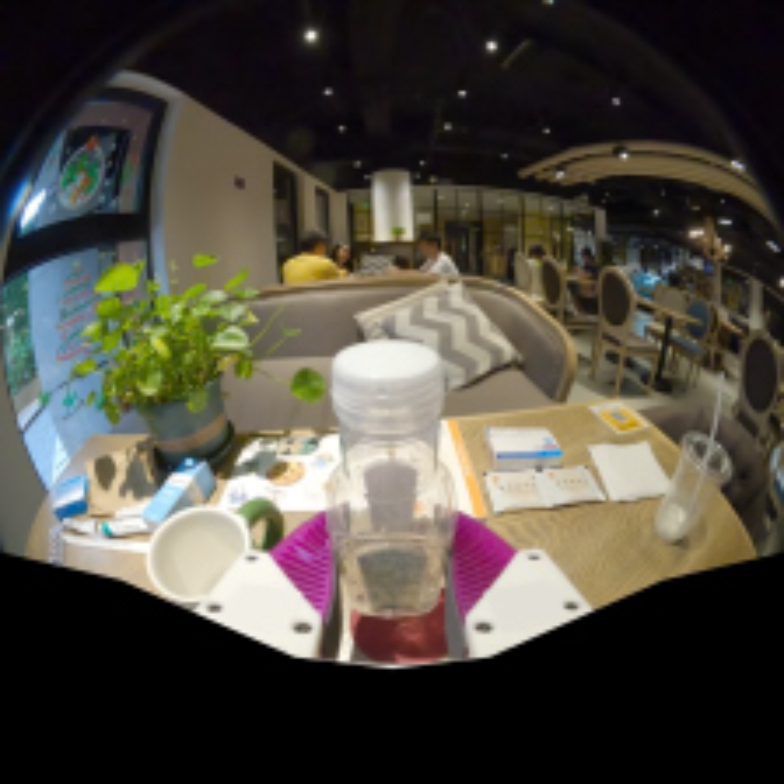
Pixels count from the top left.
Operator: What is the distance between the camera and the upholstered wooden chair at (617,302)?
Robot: About 1716 millimeters.
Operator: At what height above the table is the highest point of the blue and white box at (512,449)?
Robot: About 24 millimeters.
